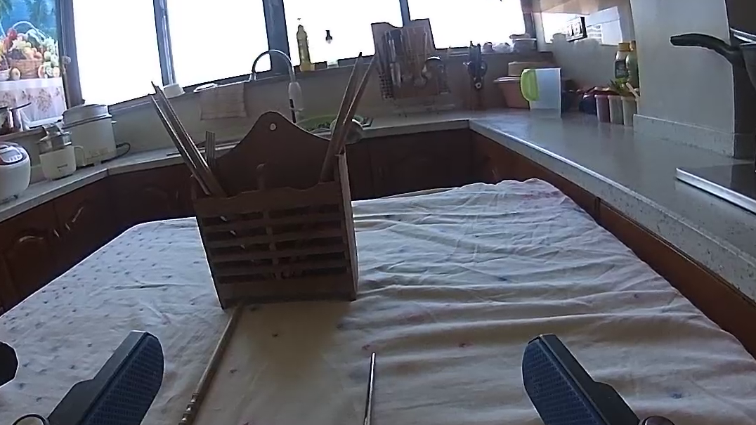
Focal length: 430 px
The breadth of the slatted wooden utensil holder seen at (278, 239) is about 0.15m.
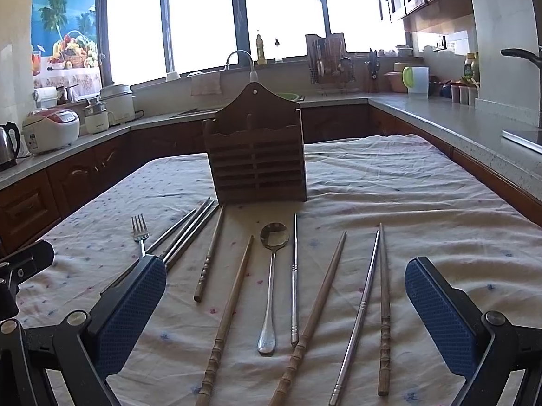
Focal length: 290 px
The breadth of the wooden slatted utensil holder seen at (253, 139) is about 0.15m.
